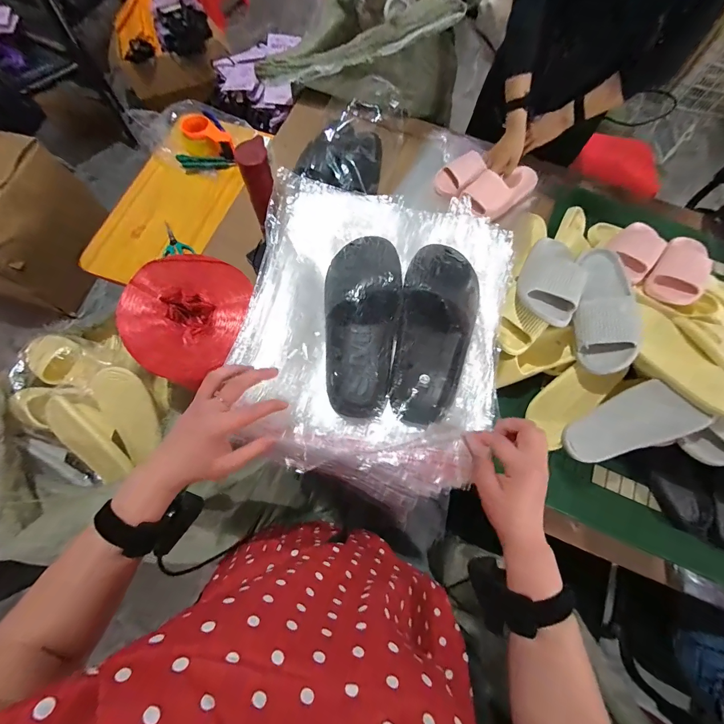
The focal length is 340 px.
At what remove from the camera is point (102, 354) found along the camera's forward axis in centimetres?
86.2

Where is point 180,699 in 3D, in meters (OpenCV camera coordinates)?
(-0.099, 0.185, 0.184)

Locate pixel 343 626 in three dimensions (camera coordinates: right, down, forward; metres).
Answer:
(-0.015, 0.211, 0.269)

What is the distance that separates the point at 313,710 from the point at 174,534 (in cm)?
28.5

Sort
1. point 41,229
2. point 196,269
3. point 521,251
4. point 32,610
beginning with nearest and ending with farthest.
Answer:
point 32,610, point 196,269, point 521,251, point 41,229

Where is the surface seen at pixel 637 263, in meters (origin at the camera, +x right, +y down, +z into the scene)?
(0.622, -0.222, 0.760)

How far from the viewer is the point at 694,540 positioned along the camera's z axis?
29.13 inches

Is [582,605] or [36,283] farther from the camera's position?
[36,283]

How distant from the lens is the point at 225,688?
7.65 inches

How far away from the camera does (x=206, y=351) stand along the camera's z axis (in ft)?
2.203

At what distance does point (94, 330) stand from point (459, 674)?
1052 mm

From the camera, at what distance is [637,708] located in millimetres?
605

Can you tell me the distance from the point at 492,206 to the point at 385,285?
67.3 cm

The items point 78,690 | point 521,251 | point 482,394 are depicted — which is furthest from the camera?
point 521,251

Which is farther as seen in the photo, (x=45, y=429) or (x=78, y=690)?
(x=45, y=429)

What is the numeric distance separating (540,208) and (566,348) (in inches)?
20.00

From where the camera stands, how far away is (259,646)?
0.731ft

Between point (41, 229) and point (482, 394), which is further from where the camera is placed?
point (41, 229)

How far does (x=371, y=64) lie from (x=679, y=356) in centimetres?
111.8

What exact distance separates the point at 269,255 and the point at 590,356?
0.642 metres

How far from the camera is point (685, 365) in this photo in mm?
753

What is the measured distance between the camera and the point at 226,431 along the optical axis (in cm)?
38.6

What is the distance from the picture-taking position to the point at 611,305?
0.669 m
